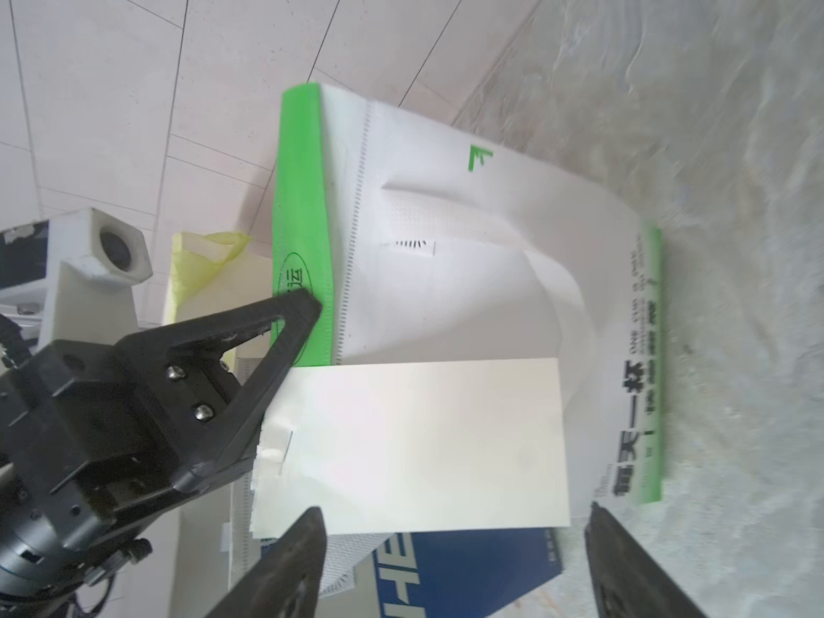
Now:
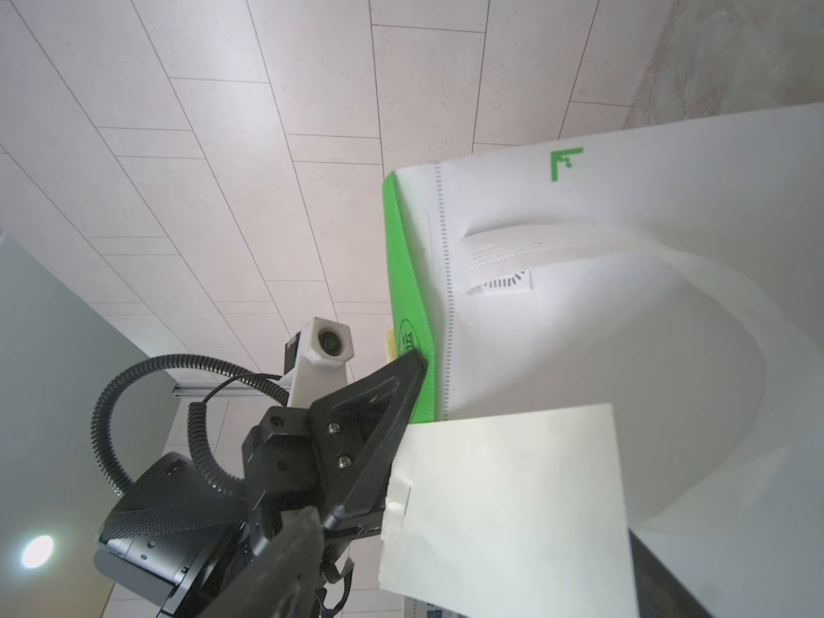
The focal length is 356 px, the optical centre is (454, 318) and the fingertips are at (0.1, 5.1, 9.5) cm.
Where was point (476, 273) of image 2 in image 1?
[398, 229]
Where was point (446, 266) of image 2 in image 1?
[355, 210]
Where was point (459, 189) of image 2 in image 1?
[386, 138]
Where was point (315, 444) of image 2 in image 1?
[141, 393]
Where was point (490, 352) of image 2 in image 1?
[388, 305]
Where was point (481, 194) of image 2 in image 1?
[407, 154]
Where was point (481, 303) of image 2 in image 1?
[384, 257]
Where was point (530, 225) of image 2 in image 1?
[452, 201]
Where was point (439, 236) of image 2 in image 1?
[354, 177]
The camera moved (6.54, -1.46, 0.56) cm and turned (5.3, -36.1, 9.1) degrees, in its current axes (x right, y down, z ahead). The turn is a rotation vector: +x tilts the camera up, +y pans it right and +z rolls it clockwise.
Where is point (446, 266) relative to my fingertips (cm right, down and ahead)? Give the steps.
Same point in image 1: (355, 210)
Lens distortion: small
Without the rotation = (355, 210) rotated by (-5.3, 36.1, -9.1) degrees = (573, 243)
Shift in x = 573 - 446 = 127 px
Pixels from centre = 573 - 454 = 119 px
Depth = (focal length * move right - pixels from centre * move ahead) / shift = (356 * 6.54 - 119 * 0.56) / 127 = (2328.24 - 66.64) / 127 = 2261.6 / 127 = 17.8 cm
Right of the camera ~ -0.4 cm
Down from the camera ~ -2.4 cm
From the fingertips = (right, down, depth) - fingertips = (-0.4, -2.4, 17.8) - (0.1, 5.1, 9.5) = (-0.5, -7.5, 8.3) cm
If I closed now, would that point be between the fingertips? no
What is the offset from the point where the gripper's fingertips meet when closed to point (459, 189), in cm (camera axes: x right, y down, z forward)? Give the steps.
Same point in image 1: (386, 138)
Lens distortion: small
Without the rotation = (386, 138) rotated by (-5.3, 36.1, -9.1) degrees = (592, 164)
Shift in x = 592 - 459 = 133 px
Pixels from centre = 592 - 454 = 138 px
Depth = (focal length * move right - pixels from centre * move ahead) / shift = (356 * 6.54 - 138 * 0.56) / 133 = (2328.24 - 77.28) / 133 = 2250.96 / 133 = 16.9 cm
Right of the camera ~ 0.2 cm
Down from the camera ~ -5.7 cm
From the fingertips = (right, down, depth) - fingertips = (0.2, -5.7, 16.9) - (0.1, 5.1, 9.5) = (0.1, -10.8, 7.4) cm
If I closed now, would that point be between the fingertips? no
